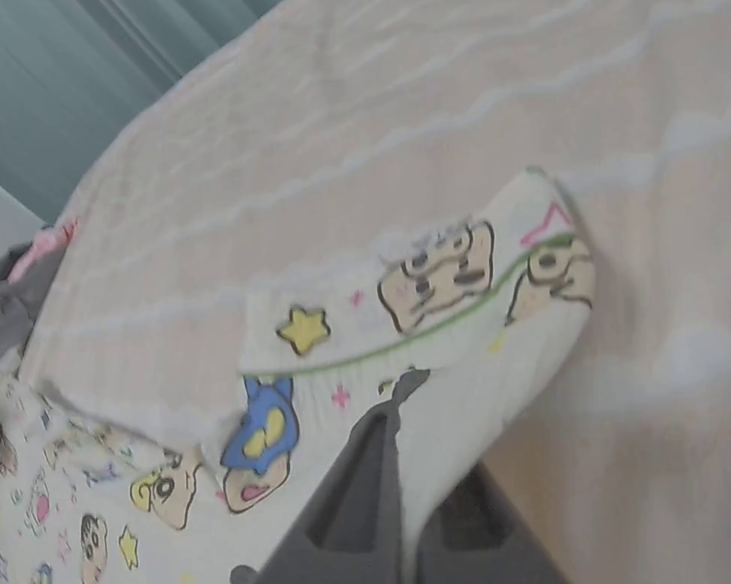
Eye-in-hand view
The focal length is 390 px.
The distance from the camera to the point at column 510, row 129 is 17 centimeters.
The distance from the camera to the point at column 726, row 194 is 9 centimeters.
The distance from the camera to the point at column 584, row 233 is 12 centimeters.
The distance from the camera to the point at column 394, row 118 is 23 centimeters.
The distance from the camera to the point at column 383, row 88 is 26 centimeters.
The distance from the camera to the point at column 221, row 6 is 106 centimeters.
